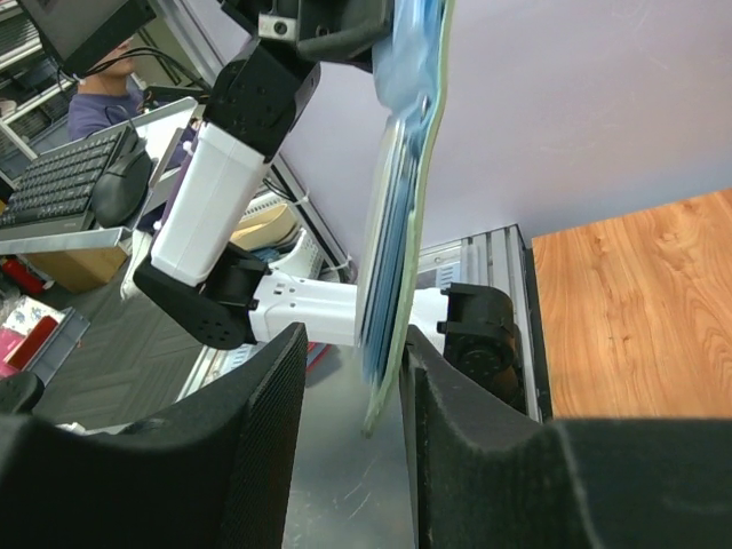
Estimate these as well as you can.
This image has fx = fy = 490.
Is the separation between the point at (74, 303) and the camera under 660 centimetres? yes
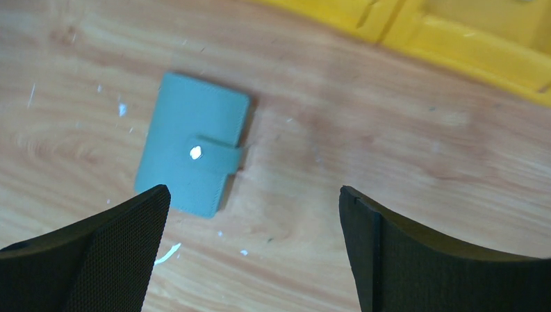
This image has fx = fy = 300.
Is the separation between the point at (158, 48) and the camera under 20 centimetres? no
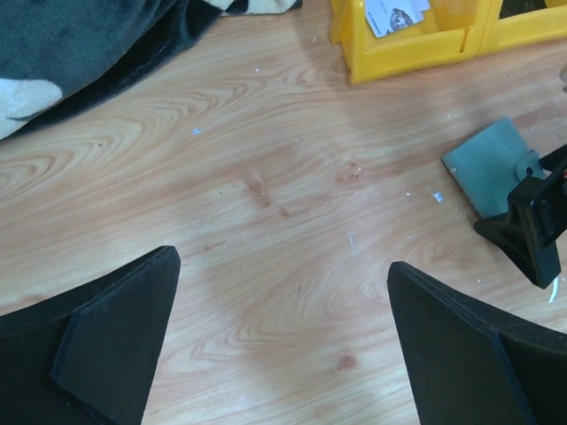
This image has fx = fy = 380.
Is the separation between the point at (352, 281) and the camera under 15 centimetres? no
